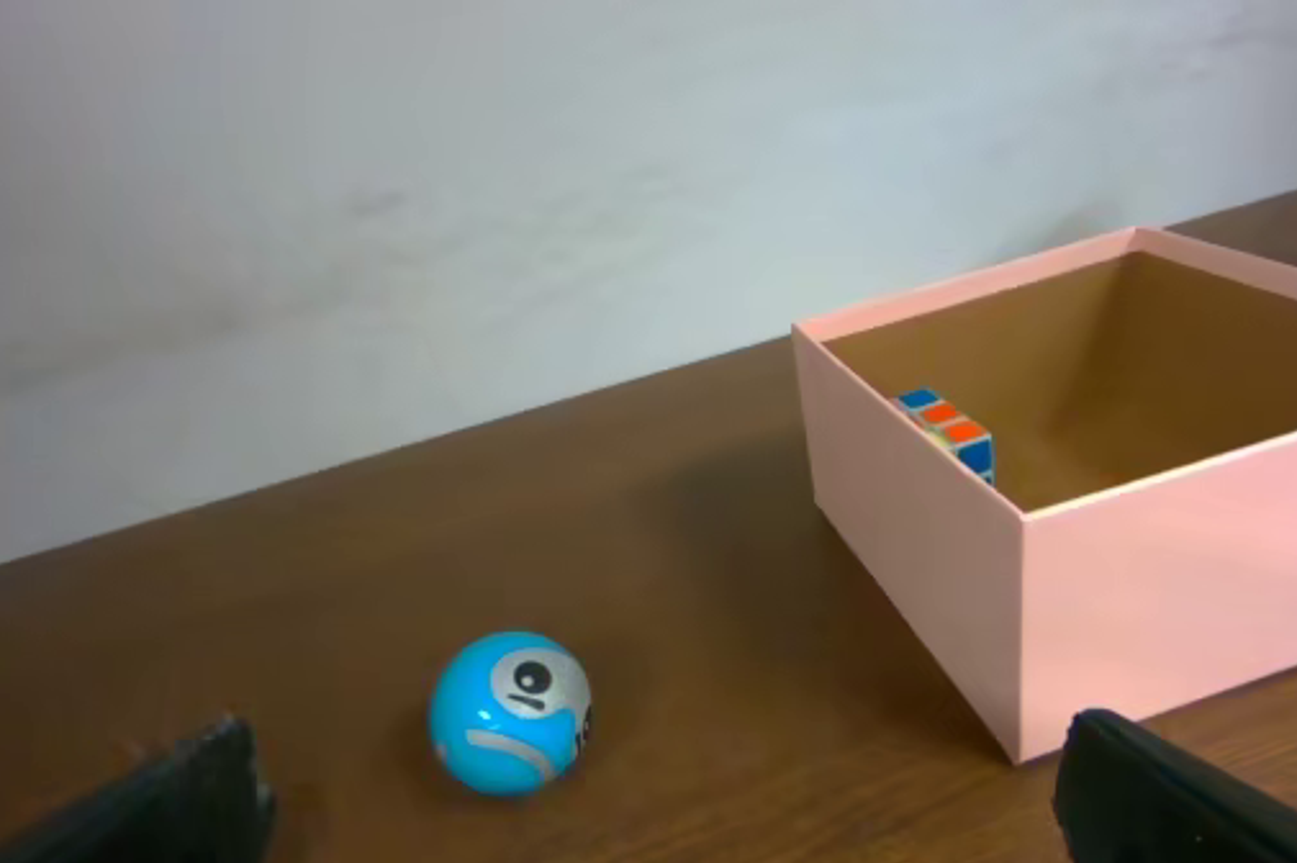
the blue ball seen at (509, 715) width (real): 5.6 cm
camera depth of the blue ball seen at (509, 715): 28.5 cm
